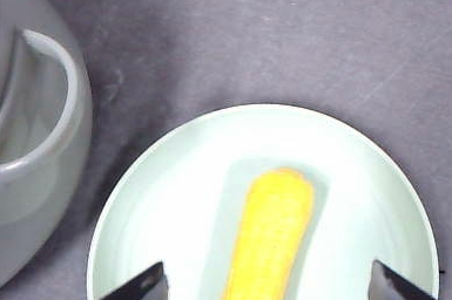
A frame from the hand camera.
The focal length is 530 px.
Q: For the hand to aim right at the corn, up or down according to its camera?
A: down
Q: Relative to the hand, does the plate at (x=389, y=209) fall on the left or right?
A: right
Q: Distance of the corn from the lens? In cm, please.
A: 28.7 centimetres
Q: The corn, left or right of the fingertips, and how much? In cm, please.
A: left 0.4 centimetres
Q: How far ahead, along the approach direction, is the plate from the gripper fingers? In cm, please.
A: 17.8 centimetres
